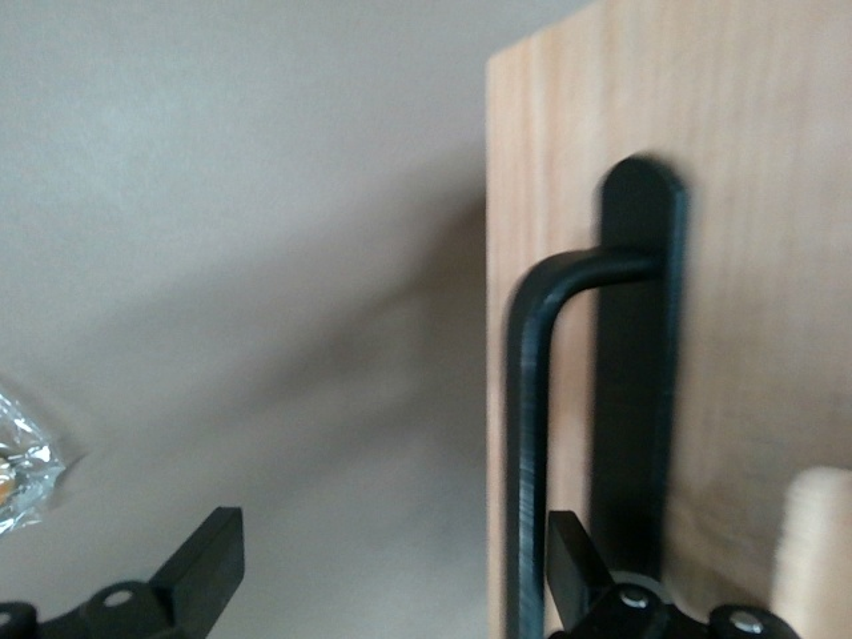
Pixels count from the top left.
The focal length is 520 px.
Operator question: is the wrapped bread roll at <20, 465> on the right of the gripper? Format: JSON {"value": false}
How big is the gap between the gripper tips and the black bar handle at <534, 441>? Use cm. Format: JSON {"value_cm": 6}
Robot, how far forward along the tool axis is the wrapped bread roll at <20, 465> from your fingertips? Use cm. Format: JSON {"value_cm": 12}
